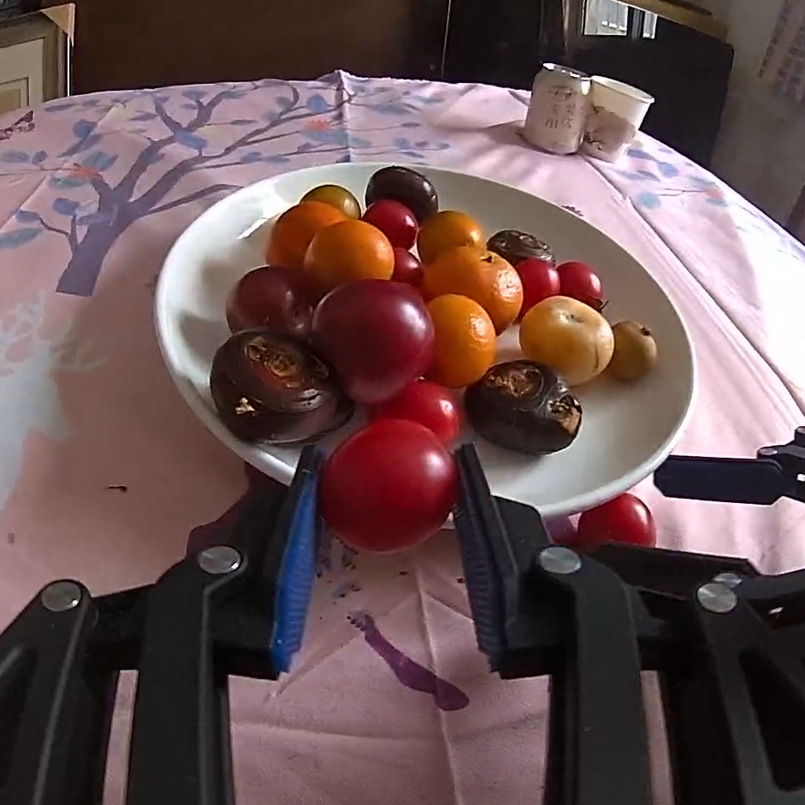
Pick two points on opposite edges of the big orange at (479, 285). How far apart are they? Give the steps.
Actual span ≈ 4.5 cm
Endpoints: (431, 263), (521, 304)
Span in the image = √((521 - 431)² + (304 - 263)²) = 99 px
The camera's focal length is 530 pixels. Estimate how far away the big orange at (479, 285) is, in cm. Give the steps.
Distance from the camera = focal length × actual span / span in the image = 530 × 4.5 / 99 = 24.1 cm
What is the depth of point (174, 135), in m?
0.444
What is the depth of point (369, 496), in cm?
10.8
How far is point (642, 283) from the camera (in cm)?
27.0
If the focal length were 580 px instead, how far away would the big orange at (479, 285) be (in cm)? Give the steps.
Distance from the camera = focal length × actual span / span in the image = 580 × 4.5 / 99 = 26.4 cm
